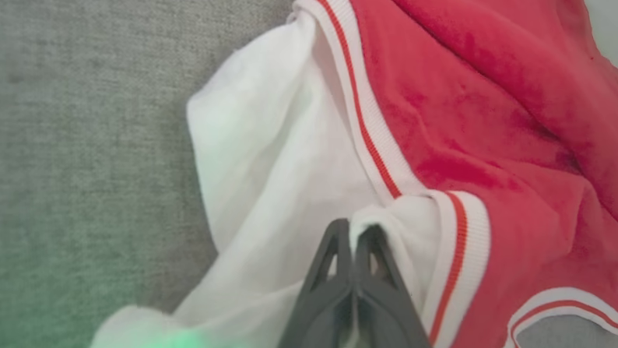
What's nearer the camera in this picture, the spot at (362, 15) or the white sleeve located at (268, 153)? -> The white sleeve located at (268, 153) is nearer.
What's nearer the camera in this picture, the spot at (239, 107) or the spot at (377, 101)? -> The spot at (239, 107) is nearer.
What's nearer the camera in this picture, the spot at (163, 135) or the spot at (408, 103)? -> The spot at (163, 135) is nearer.
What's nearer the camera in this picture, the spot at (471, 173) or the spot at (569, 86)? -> The spot at (471, 173) is nearer.
